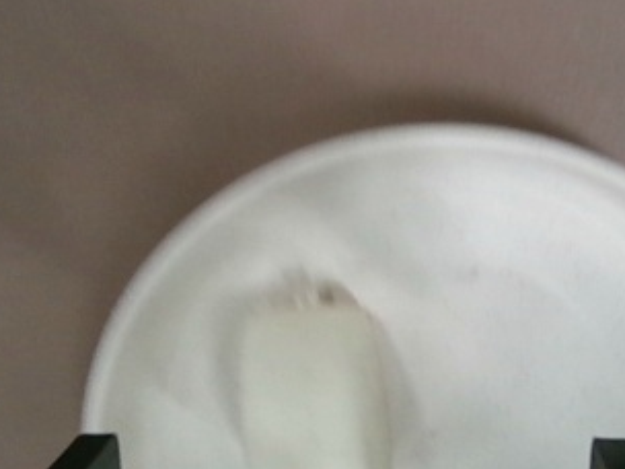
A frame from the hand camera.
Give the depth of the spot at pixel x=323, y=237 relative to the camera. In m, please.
0.225 meters
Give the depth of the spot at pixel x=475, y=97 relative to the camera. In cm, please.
21.9 centimeters
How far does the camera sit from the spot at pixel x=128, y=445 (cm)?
24.1 centimeters
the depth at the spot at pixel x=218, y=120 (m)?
0.228 meters
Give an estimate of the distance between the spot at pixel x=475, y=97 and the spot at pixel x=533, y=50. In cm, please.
2.1 centimeters
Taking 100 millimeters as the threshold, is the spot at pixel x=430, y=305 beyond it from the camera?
yes
